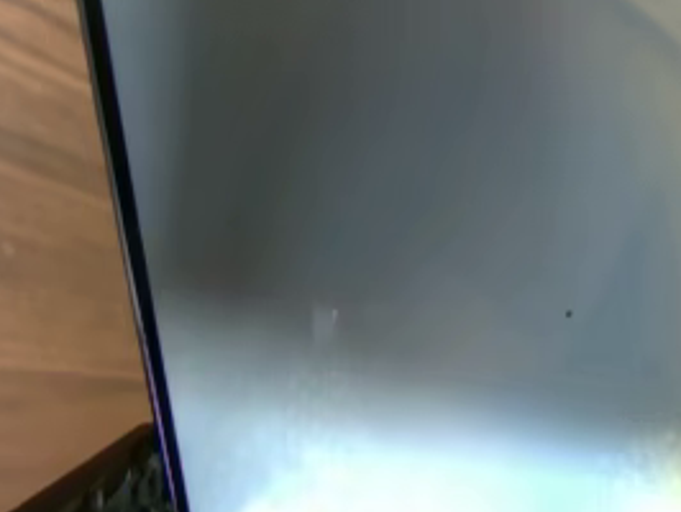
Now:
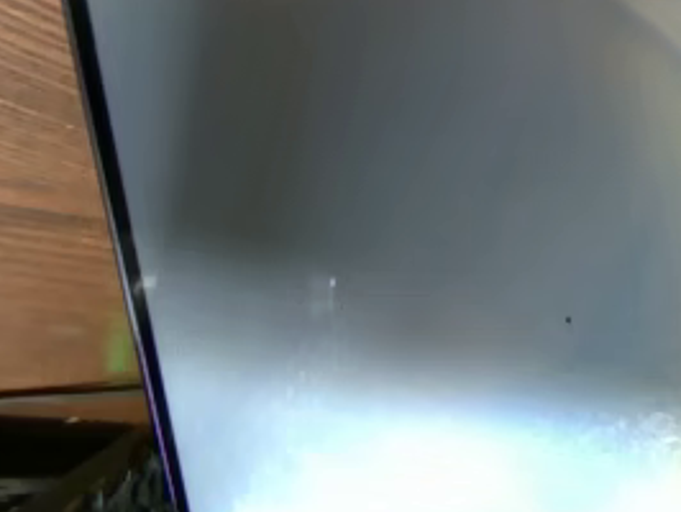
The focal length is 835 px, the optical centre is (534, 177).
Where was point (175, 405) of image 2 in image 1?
moved
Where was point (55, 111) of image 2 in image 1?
hidden
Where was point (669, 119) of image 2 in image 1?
moved
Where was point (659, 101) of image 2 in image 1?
moved
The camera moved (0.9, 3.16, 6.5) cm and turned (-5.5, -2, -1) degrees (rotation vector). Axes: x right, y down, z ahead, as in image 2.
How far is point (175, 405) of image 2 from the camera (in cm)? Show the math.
Match in image 1: it moved, so can't triangulate
Estimated depth ≈ 8.5 cm
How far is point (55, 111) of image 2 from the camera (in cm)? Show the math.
Match in image 1: hidden, so can't triangulate
Estimated depth ≈ 20.1 cm
